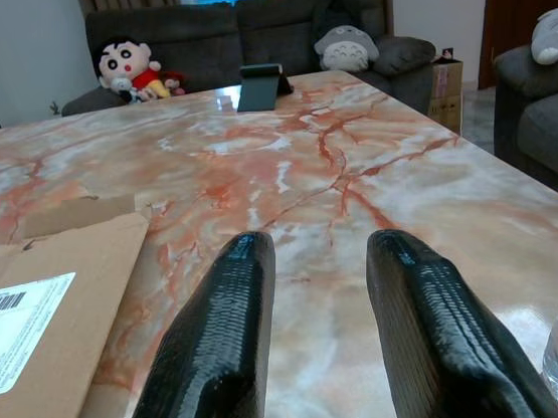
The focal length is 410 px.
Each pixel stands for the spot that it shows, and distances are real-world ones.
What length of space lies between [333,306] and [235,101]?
0.59 meters

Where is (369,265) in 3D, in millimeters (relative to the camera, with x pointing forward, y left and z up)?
(105, -23, -15)

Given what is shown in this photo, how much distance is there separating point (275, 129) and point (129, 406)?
0.43 meters

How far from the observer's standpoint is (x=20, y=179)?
0.56m

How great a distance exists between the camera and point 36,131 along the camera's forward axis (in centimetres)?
80.1

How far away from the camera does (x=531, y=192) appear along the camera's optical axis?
33.8 cm

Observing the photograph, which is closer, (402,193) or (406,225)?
(406,225)

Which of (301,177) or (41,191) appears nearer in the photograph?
(301,177)

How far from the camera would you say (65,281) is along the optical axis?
0.29 metres

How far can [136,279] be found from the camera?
0.31 metres

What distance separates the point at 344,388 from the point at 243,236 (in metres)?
0.14

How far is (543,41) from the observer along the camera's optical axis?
1366 mm

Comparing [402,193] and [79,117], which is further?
[79,117]

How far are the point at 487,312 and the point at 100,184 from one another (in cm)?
50.2

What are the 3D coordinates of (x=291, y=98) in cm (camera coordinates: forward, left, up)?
(73.1, -2.2, 19.8)

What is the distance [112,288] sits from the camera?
0.27m

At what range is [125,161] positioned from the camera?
55.8 cm

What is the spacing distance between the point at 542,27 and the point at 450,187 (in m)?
1.47

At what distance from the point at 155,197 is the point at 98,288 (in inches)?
6.78

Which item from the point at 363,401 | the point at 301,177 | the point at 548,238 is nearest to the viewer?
the point at 363,401

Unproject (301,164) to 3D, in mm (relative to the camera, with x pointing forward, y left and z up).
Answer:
(456, -25, 50)

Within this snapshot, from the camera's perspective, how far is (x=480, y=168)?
390mm

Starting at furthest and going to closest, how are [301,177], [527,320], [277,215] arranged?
1. [301,177]
2. [277,215]
3. [527,320]
